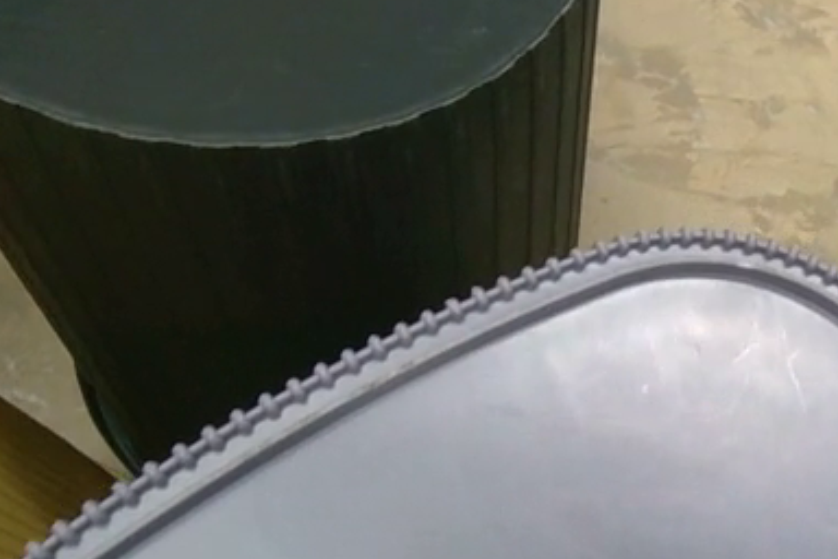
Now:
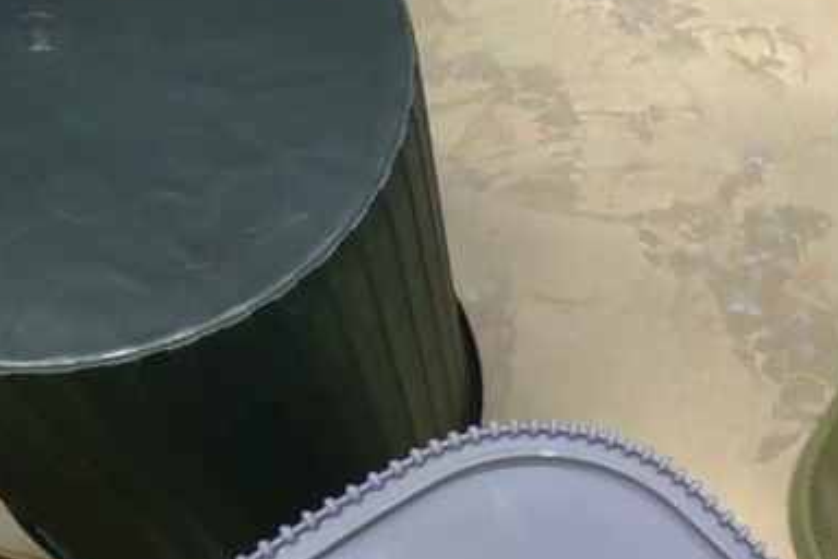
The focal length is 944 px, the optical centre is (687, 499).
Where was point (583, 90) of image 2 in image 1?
[705, 75]
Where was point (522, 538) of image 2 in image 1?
[709, 354]
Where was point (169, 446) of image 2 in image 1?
[298, 284]
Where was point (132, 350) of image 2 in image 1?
[288, 135]
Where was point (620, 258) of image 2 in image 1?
hidden
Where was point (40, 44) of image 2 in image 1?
out of view
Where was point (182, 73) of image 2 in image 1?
out of view
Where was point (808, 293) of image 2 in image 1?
out of view
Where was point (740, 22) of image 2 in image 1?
out of view
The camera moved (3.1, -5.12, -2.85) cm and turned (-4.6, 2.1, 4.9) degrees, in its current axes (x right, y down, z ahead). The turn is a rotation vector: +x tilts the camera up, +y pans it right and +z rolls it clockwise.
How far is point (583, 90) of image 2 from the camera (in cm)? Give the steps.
Same point in image 1: (705, 75)
Lens distortion: small
Without the rotation = (705, 75) rotated by (4.6, -2.1, -4.9) degrees = (629, -18)
Disparity in y = -18 - 90 = -108 px
Pixels from centre = -18 - 499 = -517 px
Depth = (focal length * move down - pixels from centre * move ahead) / disparity = (944 * (-5.12) - (-517) * (-2.85)) / (-108) = (-4833.28 - 1473.45) / (-108) = -6306.73 / (-108) = 58.4 cm
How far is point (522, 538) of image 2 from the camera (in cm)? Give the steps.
Same point in image 1: (709, 354)
Lens distortion: small
Without the rotation = (709, 354) rotated by (4.6, -2.1, -4.9) degrees = (659, 275)
Disparity in y = 275 - 538 = -263 px
Pixels from centre = 275 - 499 = -224 px
Depth = (focal length * move down - pixels from centre * move ahead) / disparity = (944 * (-5.12) - (-224) * (-2.85)) / (-263) = (-4833.28 - 638.4) / (-263) = -5471.68 / (-263) = 20.8 cm
